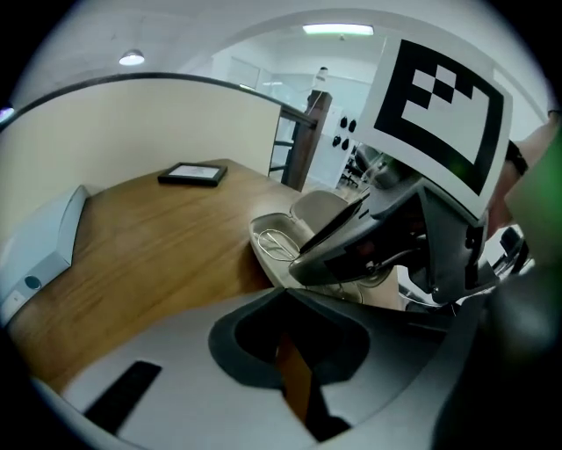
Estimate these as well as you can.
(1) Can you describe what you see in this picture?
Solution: A fisheye view shows a wooden table with an open case, a dark-framed flat object and a pale blue box on it, with gripper parts and a black-and-white square marker in view and a bright room behind.
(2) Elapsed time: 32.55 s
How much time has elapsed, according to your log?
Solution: 32.55 s
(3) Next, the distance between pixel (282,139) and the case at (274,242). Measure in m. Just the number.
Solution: 0.888
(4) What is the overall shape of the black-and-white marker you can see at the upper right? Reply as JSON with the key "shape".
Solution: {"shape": "square"}
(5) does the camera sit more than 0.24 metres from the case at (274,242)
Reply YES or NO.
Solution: NO
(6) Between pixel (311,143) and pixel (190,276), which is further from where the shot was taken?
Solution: pixel (311,143)
